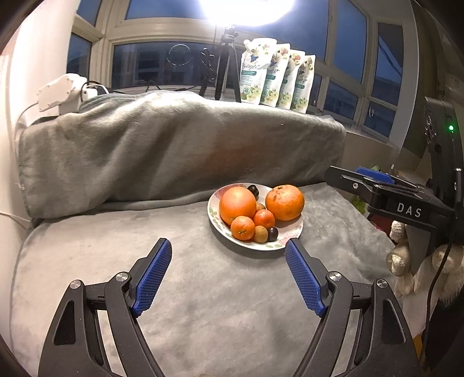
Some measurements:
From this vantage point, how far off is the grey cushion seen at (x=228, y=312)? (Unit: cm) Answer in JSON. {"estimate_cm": 18.8}
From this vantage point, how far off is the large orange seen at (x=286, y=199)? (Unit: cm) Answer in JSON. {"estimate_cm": 29.1}
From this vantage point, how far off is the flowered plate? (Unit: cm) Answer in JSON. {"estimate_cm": 30.4}
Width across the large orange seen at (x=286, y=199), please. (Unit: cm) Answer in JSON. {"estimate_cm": 6.4}
